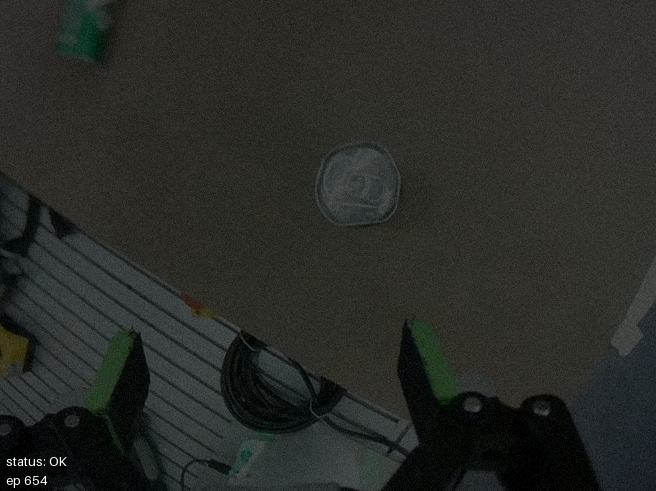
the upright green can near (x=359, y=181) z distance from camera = 0.263 m
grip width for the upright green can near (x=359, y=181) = 0.049 m
